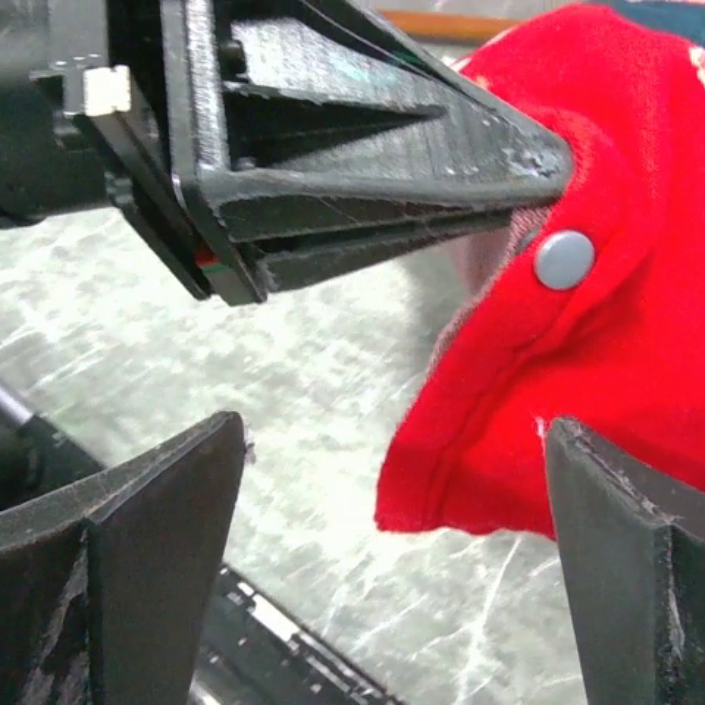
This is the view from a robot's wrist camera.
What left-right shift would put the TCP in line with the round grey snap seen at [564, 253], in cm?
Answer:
3.8 centimeters right
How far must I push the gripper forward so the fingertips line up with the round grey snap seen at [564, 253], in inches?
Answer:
1.1 inches
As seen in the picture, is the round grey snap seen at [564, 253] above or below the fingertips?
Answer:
above
